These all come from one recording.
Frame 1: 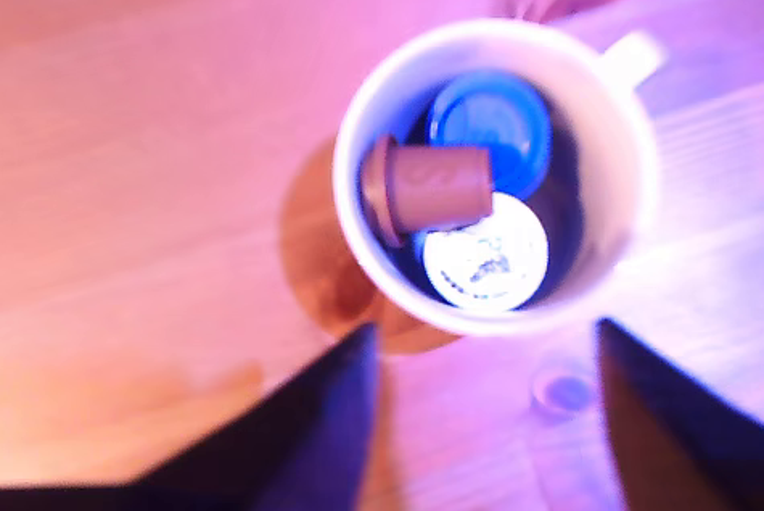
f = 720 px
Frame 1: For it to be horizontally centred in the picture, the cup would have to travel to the left.
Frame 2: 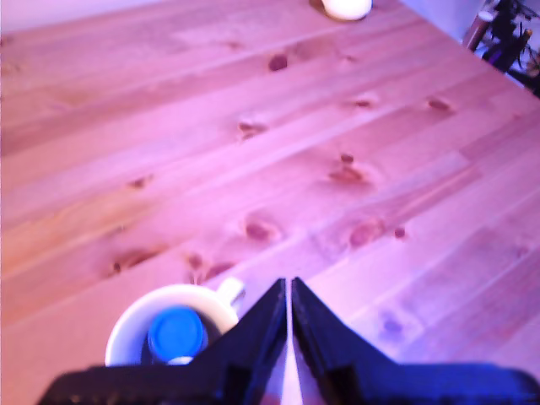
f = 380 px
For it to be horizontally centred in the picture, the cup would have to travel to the right.
